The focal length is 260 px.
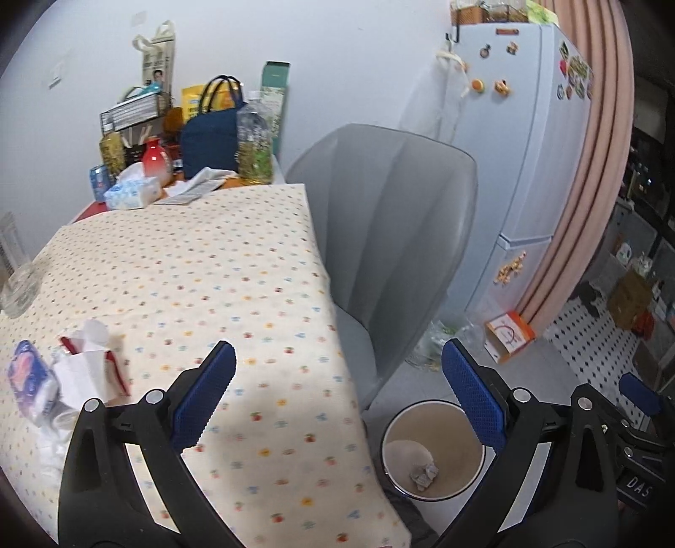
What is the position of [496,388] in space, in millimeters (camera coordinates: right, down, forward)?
(54, 40, 69)

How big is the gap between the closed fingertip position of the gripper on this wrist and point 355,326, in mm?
535

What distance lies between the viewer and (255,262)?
34.3 cm

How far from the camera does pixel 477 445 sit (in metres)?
0.422

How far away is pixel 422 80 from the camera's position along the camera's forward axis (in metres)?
0.865

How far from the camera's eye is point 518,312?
3.901 ft

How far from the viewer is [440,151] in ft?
1.497

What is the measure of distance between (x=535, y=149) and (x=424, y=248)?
2.050 ft

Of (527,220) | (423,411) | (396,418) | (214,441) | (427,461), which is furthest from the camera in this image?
(527,220)

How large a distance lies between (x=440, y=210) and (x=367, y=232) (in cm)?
21.0

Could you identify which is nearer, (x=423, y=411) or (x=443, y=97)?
(x=423, y=411)

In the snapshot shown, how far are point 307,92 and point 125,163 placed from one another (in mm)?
715

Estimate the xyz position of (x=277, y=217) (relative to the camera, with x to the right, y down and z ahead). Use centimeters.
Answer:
(-10.6, -9.3, 45.0)

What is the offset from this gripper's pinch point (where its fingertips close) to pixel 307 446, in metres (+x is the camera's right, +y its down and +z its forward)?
(-0.022, 0.101, 0.035)

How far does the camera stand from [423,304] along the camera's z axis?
1.425 ft

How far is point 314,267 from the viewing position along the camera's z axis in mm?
350

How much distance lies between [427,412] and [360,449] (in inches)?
17.90

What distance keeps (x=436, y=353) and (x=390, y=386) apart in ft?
0.764

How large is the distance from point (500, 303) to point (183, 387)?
130.7cm

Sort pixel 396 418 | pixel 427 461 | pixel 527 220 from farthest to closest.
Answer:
pixel 527 220 → pixel 427 461 → pixel 396 418

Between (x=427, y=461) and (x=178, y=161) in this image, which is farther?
(x=178, y=161)

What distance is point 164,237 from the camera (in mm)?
377

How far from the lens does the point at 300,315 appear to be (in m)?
0.274

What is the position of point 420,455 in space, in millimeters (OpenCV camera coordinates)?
(242, 538, 580)

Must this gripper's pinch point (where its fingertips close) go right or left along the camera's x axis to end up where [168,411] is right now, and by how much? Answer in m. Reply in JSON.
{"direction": "left", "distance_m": 0.052}

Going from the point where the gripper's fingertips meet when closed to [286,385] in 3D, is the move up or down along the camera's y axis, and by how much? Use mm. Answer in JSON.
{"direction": "down", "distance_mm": 66}

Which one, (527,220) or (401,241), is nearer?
(401,241)
